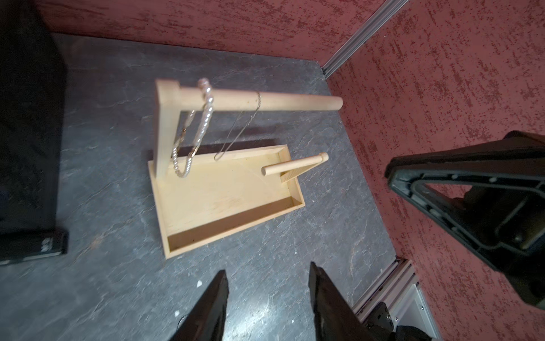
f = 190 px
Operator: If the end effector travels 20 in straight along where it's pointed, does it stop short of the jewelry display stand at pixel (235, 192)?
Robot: no
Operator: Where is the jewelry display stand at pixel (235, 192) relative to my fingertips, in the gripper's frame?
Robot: 3.0 in left, 5.6 in down, 11.4 in forward
